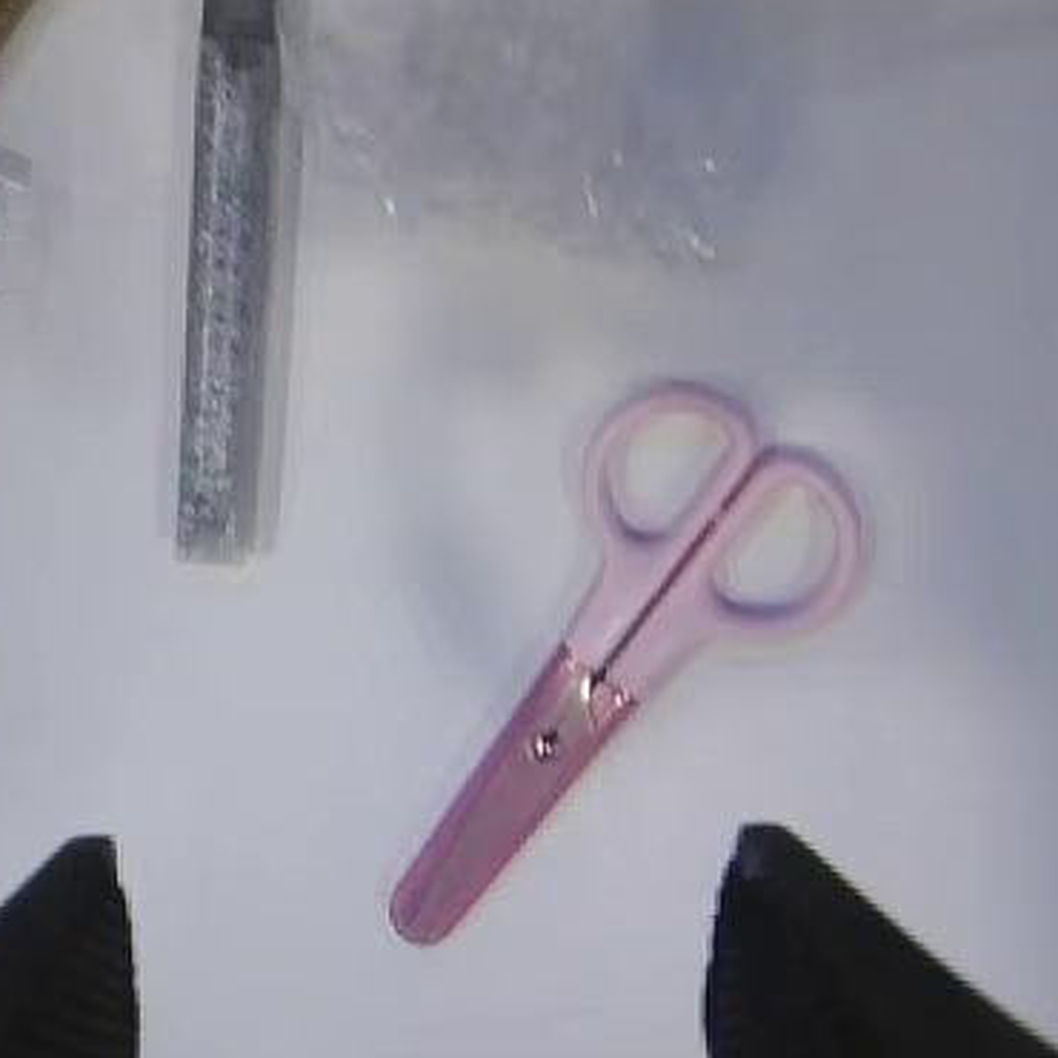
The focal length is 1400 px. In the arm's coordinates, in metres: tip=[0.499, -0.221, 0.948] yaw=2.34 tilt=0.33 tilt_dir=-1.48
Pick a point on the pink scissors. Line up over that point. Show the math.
Pink scissors: at (627, 650)
Going straight down, the gripper lands at: (603, 538)
Offset right in the image ~ 0.005 m
Offset up in the image ~ -0.020 m
Image right, in the arm's axes = (cos(yaw), sin(yaw)) = (cos(2.34), sin(2.34)) = (-0.696, 0.718)
Image up, in the arm's axes = (-sin(yaw), cos(yaw)) = (-0.718, -0.696)
Move = offset right * image right + offset up * image up = 0.005 * (-0.696, 0.718) + (-0.020) * (-0.718, -0.696) = (0.011, 0.018) m
New position = tip + move = (0.499, -0.221) + (0.011, 0.018) = (0.510, -0.203) m
Length of the move = sqrt(0.011**2 + 0.018**2) = 0.021 m
Lined up already (within 0.02 m)? 0.021 >= 0.02, so no
